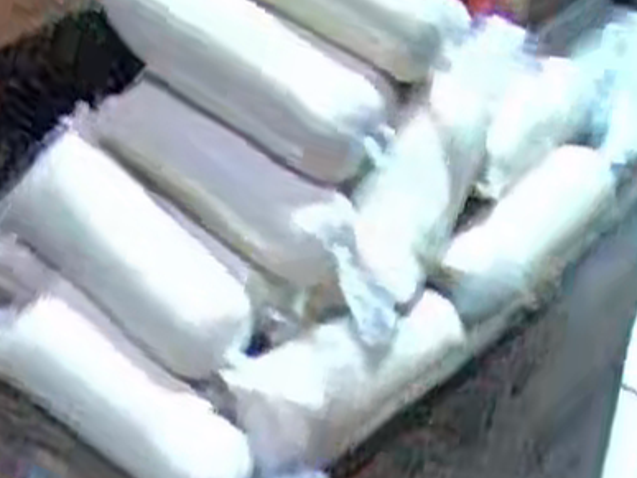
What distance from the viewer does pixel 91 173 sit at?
2.028 feet

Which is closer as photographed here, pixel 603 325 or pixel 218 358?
pixel 218 358

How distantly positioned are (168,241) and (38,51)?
107 mm

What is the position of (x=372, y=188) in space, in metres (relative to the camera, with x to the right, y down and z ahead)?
(0.025, -0.023, 0.596)

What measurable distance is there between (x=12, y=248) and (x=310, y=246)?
14.7 centimetres

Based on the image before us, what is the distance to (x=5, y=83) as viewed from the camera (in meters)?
0.62

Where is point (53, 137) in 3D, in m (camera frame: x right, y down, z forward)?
(-0.122, -0.047, 0.621)

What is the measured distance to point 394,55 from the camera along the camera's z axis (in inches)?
24.26

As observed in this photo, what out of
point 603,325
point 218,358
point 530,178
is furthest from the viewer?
point 603,325

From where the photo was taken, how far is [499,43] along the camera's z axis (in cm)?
66.6

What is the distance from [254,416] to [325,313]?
0.195ft

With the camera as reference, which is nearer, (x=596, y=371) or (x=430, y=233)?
(x=430, y=233)

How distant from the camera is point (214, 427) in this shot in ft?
1.87

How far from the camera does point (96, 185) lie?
0.62 m

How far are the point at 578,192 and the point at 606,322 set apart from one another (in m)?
0.16

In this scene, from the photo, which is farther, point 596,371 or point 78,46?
point 596,371

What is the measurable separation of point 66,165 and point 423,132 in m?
0.17

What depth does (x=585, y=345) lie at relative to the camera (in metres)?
0.81

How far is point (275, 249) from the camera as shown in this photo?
59.3 centimetres

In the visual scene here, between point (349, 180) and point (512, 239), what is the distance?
0.430 feet

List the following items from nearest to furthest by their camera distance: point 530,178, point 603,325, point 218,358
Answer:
point 218,358
point 530,178
point 603,325

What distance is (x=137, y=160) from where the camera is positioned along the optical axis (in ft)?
2.02

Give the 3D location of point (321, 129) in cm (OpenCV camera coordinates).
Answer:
(0.2, -4.8, 57.4)
